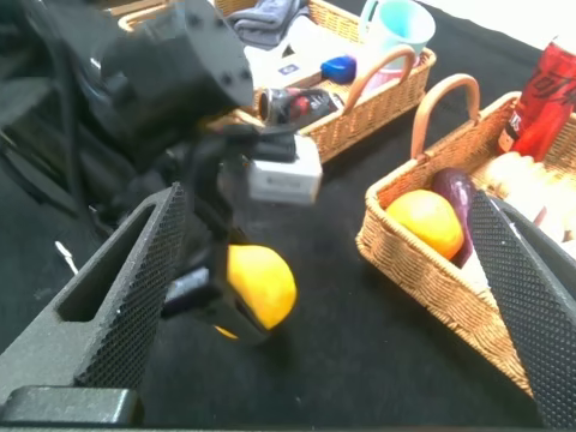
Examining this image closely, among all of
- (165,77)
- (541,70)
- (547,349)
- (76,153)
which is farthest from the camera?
(541,70)

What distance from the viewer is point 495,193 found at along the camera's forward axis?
44.0 centimetres

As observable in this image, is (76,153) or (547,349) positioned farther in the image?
(76,153)

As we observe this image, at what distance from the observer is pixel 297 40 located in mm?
651

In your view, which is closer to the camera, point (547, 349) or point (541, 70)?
point (547, 349)

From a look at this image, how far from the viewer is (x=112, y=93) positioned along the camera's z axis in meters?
0.19

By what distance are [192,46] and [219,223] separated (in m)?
0.10

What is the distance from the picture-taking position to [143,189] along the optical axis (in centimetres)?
22.1

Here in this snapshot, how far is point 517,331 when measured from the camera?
96 millimetres

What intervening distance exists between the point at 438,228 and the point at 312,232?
0.442ft

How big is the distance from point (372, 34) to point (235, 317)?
437 millimetres

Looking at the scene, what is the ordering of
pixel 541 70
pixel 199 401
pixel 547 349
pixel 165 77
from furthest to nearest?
pixel 541 70
pixel 199 401
pixel 165 77
pixel 547 349

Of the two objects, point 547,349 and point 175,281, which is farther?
point 175,281

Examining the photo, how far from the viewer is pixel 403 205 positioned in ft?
1.15

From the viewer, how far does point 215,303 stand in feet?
0.77

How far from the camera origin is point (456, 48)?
0.70 meters

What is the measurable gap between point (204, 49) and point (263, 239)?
0.25 metres

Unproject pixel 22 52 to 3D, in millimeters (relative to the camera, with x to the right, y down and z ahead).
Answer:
(-141, -87, 209)

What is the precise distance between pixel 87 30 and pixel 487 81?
61.9 centimetres

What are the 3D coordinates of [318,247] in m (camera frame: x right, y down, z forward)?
(0.032, 0.033, 0.406)

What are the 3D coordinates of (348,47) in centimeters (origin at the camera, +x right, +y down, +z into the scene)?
(10.2, -28.3, 65.4)

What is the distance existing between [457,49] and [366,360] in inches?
24.23

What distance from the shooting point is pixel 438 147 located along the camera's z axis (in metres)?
0.41
